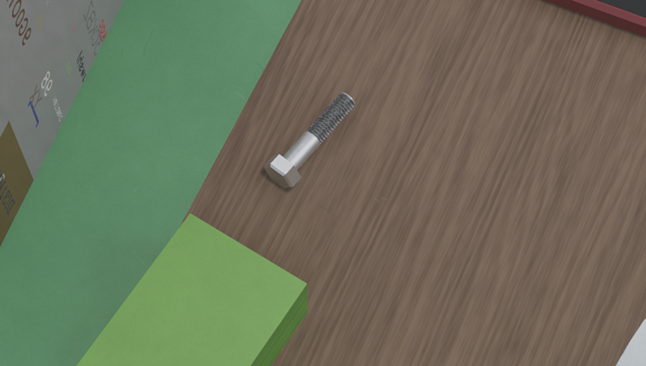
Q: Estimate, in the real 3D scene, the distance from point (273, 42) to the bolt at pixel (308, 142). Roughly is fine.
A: 4 cm
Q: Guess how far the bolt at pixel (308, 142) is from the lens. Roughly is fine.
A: 42 cm
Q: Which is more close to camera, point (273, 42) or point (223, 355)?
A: point (223, 355)
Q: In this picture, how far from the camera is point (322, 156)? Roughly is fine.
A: 42 cm
